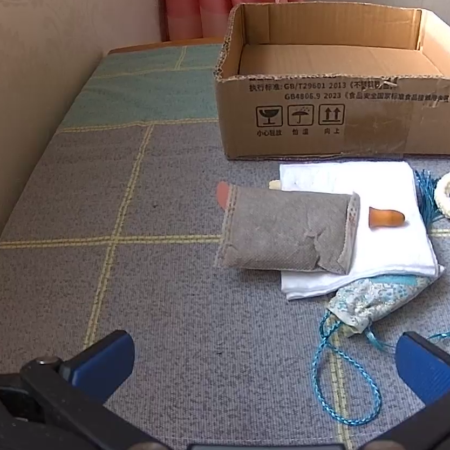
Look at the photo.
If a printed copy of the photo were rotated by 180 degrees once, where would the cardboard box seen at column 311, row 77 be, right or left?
left
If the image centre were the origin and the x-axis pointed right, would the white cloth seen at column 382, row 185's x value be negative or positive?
positive
